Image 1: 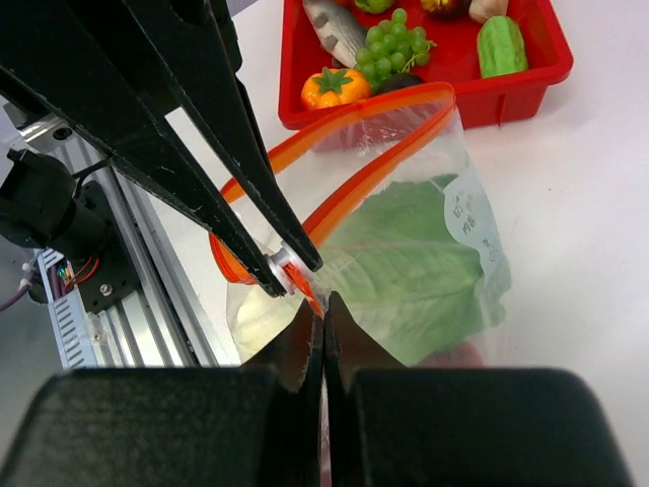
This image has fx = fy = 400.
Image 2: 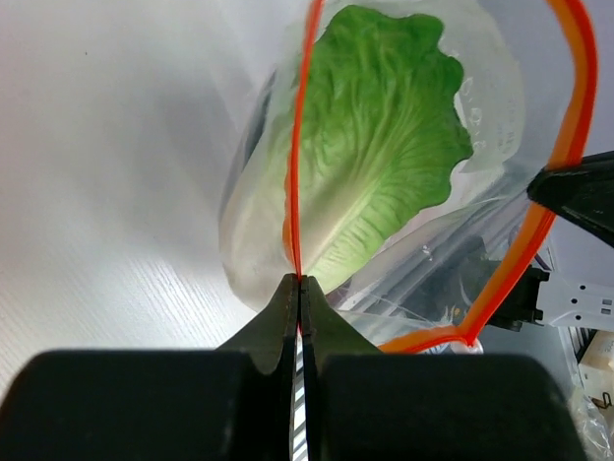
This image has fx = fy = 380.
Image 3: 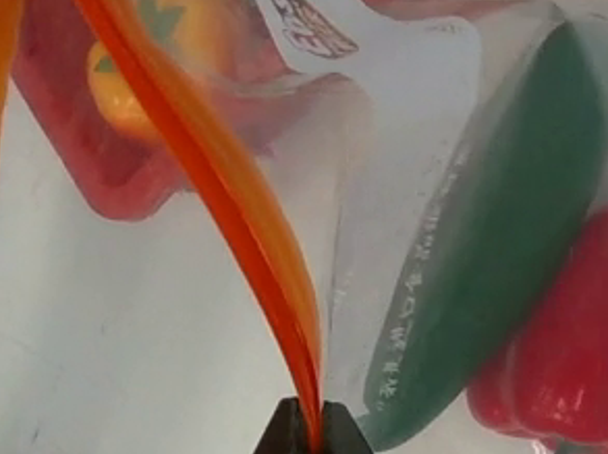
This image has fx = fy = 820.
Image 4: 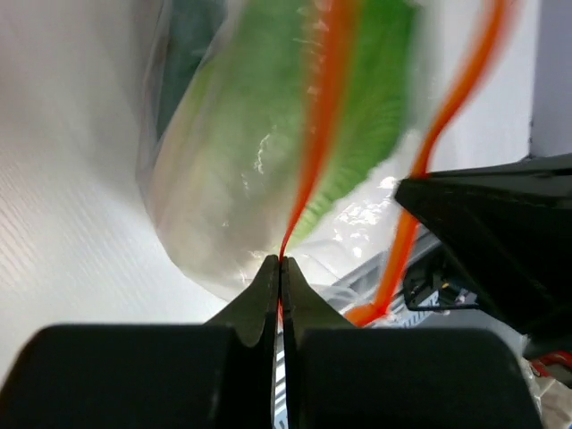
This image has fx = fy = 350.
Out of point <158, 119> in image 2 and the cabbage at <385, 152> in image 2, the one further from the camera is point <158, 119> in image 2.
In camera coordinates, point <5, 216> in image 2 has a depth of 30.6 centimeters.
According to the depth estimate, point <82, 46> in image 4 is 23.8 centimeters from the camera.
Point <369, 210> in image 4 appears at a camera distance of 43.3 centimeters.
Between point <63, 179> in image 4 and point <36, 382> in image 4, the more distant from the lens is point <63, 179> in image 4.
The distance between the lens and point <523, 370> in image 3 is 28.4 centimeters.
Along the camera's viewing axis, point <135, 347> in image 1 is 43.7 centimeters out.
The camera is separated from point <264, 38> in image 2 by 42.7 centimeters.
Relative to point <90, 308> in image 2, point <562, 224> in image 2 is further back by 40.5 centimeters.
